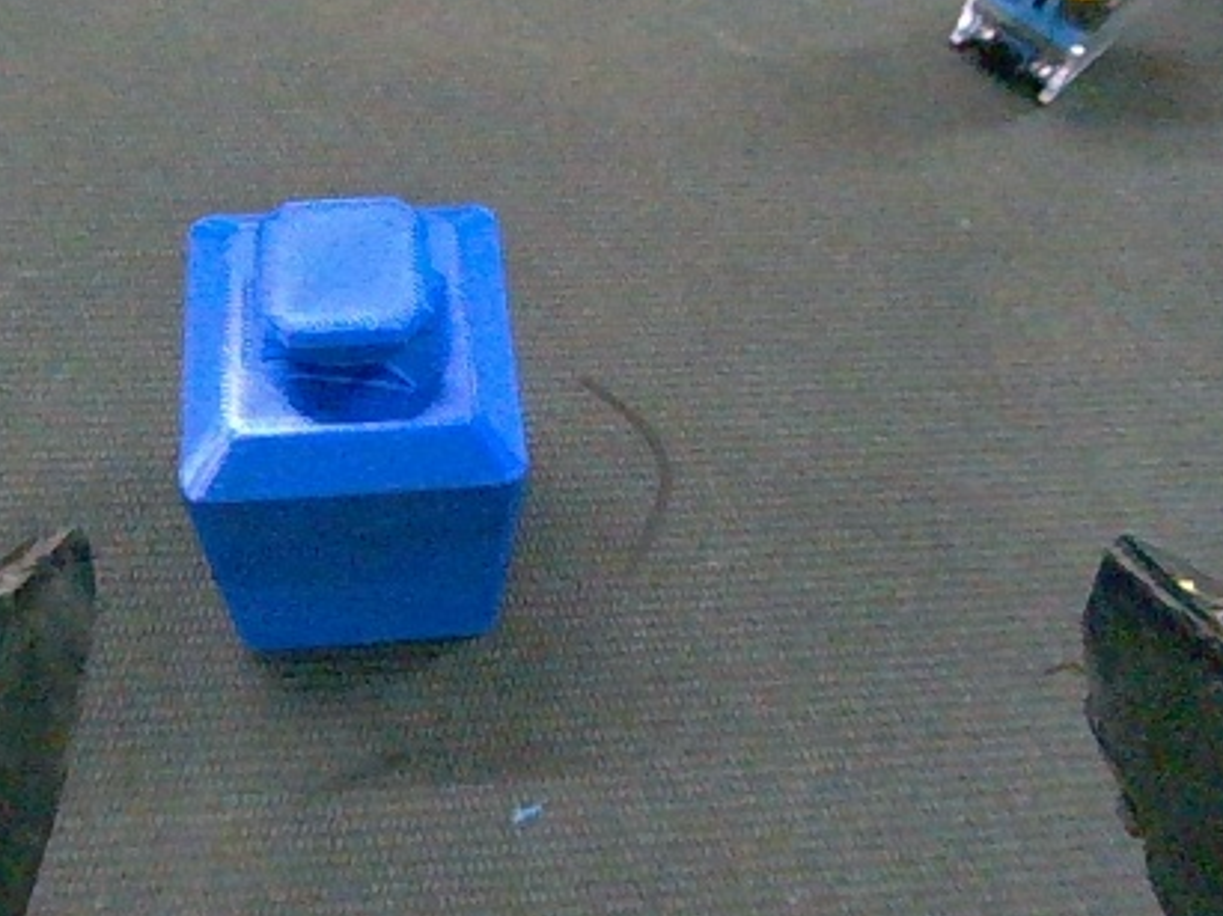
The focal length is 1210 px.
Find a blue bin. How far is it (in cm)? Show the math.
Pixel: (355, 462)
Opposite edges: (182, 436), (520, 408)
Apparent span = √((520 − 182)² + (436 − 408)²) = 339 px
Physical span ≈ 4.5 cm
Distance = focal length × physical span / apparent span = 1210 × 4.5 / 339 = 16.1 cm
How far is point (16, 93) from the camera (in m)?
0.285
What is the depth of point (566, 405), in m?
0.246
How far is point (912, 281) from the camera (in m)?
0.269
